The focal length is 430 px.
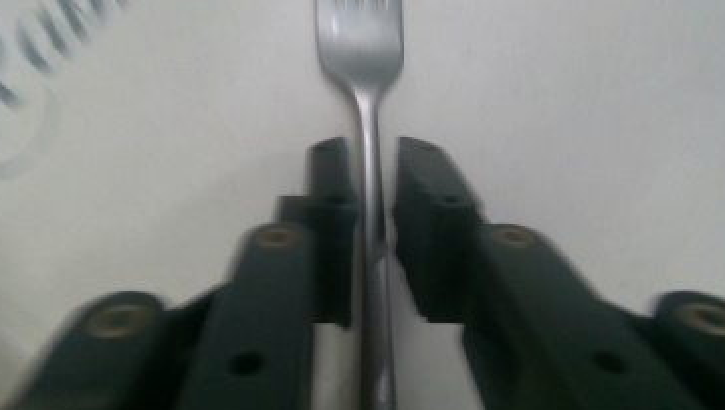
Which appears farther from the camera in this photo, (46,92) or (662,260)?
(662,260)

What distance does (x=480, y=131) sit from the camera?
0.127 m

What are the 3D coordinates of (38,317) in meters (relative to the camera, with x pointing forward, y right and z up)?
(0.100, -0.079, -0.028)

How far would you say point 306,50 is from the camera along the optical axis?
11.9cm

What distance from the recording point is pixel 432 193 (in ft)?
0.283

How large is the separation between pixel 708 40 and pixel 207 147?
16.1cm

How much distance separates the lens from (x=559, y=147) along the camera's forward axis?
0.430 ft

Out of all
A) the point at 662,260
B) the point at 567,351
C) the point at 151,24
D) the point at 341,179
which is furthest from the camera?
the point at 662,260

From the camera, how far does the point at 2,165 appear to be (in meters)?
0.103

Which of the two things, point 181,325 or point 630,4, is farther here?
point 630,4

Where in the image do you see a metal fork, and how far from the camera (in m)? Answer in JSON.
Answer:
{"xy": [367, 98], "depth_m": 0.121}

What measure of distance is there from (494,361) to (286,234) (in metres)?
0.043

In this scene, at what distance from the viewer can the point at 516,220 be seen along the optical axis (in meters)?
0.126

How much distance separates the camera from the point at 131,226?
107mm

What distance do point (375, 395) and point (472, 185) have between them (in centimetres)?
6.3

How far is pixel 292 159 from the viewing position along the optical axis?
0.380 feet

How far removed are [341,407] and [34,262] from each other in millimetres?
84

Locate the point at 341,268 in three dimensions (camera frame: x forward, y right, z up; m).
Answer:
(0.087, -0.004, -0.013)
